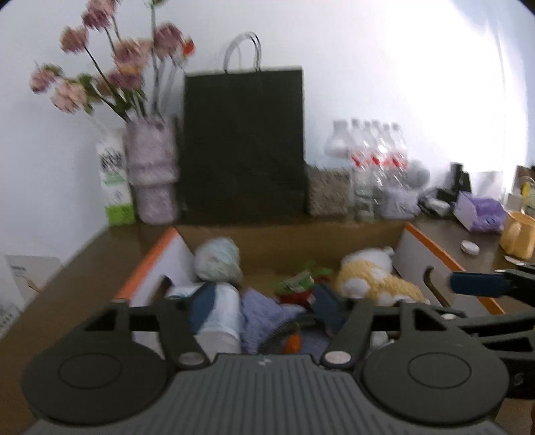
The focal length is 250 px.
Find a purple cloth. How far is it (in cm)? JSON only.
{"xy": [262, 315], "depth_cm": 21.8}
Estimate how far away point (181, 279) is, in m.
0.289
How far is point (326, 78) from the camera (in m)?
0.548
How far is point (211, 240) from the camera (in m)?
0.317
